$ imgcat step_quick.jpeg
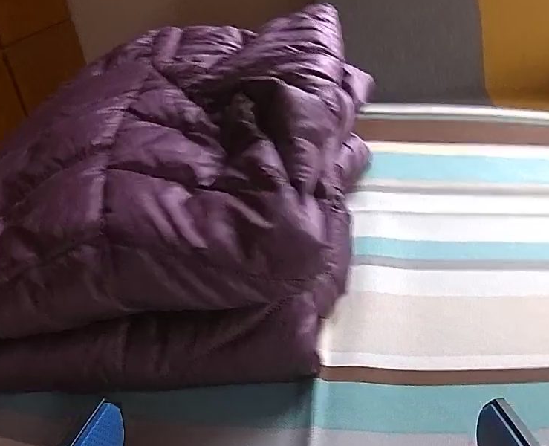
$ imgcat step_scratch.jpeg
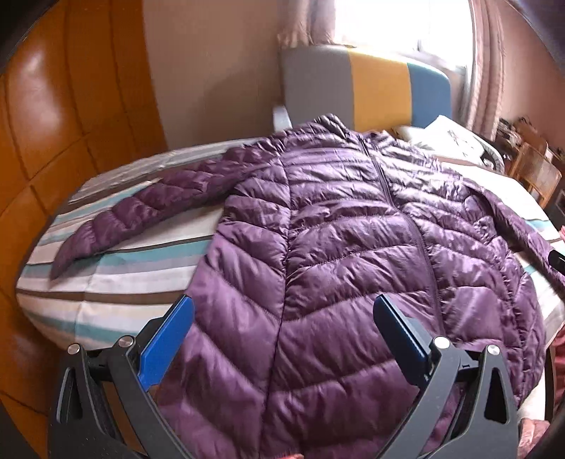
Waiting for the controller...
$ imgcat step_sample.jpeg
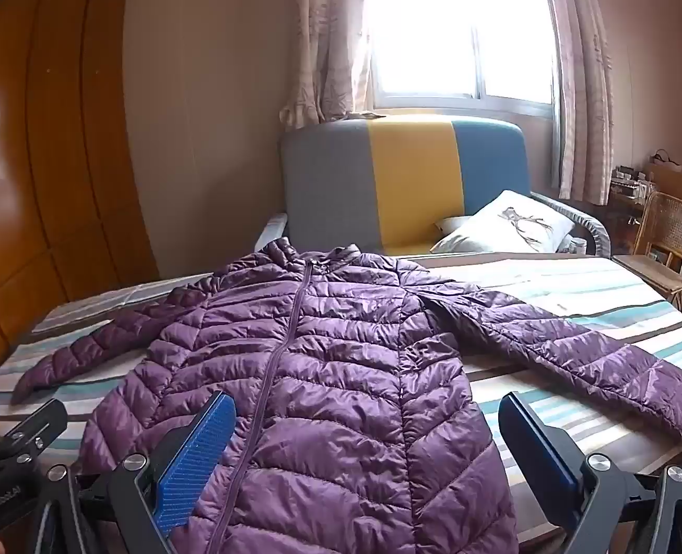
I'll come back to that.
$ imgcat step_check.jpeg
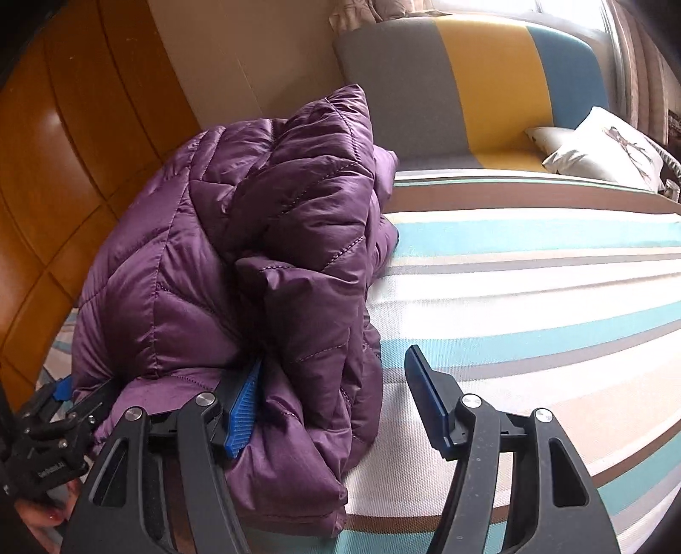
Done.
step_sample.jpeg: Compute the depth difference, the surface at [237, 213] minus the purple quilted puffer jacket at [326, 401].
It's 129.3 centimeters farther away.
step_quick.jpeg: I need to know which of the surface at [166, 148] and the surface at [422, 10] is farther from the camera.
Farther: the surface at [422, 10]
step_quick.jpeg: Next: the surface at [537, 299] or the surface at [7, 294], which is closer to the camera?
The nearer one is the surface at [7, 294].
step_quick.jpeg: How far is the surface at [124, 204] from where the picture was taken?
Roughly 18.0 centimeters from the viewpoint.
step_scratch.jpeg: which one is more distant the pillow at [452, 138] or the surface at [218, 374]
It's the pillow at [452, 138].
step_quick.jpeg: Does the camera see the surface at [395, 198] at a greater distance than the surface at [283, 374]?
yes
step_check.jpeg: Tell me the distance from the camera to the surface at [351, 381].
Looks like 10.8 centimeters.
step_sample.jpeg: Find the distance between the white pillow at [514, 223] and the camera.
The camera is 89.2 centimeters from the white pillow at [514, 223].
